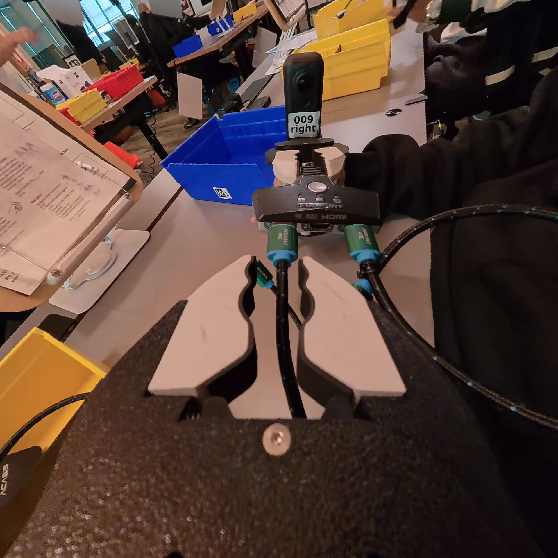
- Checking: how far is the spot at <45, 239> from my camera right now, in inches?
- I'd say 14.7 in.
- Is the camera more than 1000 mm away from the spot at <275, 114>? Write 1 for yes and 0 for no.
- 0
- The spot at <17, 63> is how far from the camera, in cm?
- Approximately 440.3 cm.
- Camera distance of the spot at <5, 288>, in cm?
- The depth is 33.7 cm.
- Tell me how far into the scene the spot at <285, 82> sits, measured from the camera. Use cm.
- 26.6 cm.
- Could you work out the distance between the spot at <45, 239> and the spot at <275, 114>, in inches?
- Around 19.6 in.
